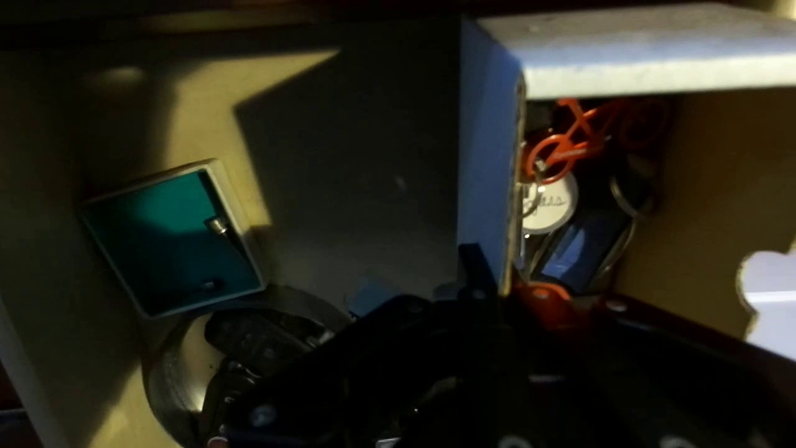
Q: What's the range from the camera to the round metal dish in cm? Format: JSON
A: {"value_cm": 27.2}
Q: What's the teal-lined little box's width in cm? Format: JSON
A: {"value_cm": 7.0}
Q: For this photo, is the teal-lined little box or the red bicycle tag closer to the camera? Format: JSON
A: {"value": "red bicycle tag"}
